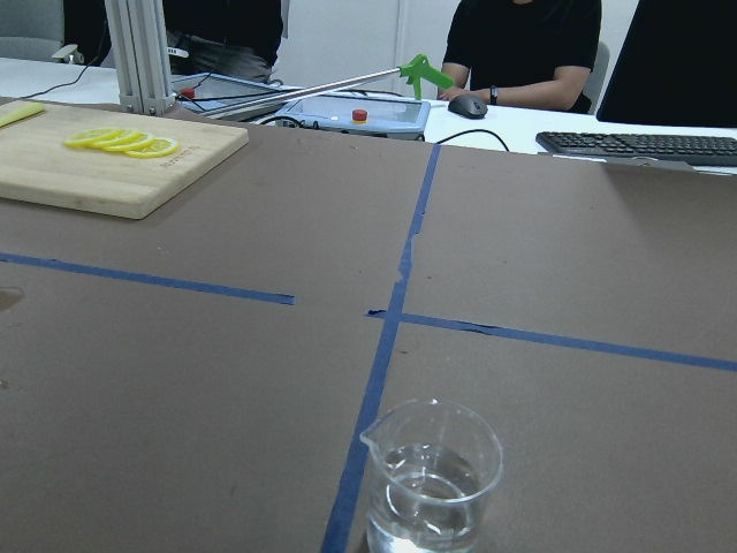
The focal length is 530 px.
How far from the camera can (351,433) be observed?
28.1cm

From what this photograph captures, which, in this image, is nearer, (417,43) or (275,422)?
(275,422)

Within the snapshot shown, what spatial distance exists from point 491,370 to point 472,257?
142mm

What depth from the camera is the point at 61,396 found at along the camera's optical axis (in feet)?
0.95

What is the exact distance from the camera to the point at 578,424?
0.970 feet

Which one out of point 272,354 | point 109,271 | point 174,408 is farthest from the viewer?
point 109,271

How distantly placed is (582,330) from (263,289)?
229 millimetres

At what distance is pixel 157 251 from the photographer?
0.43m

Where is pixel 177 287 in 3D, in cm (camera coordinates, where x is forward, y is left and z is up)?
(38.9, 14.0, -0.9)

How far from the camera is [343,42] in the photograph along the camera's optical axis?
2.48 m

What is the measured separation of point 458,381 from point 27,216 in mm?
402

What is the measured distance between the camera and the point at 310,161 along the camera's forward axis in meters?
0.63

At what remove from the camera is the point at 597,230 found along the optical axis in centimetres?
51.2

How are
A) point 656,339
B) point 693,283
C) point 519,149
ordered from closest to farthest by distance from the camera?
point 656,339 < point 693,283 < point 519,149

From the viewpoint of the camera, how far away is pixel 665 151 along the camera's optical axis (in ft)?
3.35

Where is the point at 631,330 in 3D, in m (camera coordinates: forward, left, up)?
(0.376, -0.185, -0.039)

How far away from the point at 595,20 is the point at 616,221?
1257 millimetres

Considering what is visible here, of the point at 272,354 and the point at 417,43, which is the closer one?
the point at 272,354

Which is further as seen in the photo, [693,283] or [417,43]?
[417,43]

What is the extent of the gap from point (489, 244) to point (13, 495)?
378mm

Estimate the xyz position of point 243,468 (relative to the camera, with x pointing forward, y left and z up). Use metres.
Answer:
(0.258, 0.061, -0.094)

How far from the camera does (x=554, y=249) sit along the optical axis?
0.47 m

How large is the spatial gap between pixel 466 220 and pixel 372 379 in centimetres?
24.5
